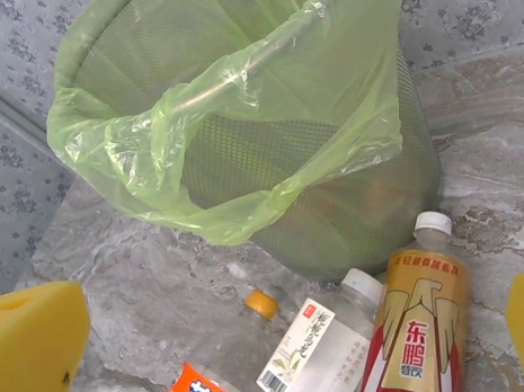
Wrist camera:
Since the bottle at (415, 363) won't move, the label must go to the right in the image to meet it.
The bottle, when compared with the orange cap at (259, 301) in the photo, sits on the right.
The vertical direction in the picture that takes the orange cap at (259, 301) to the label is down.
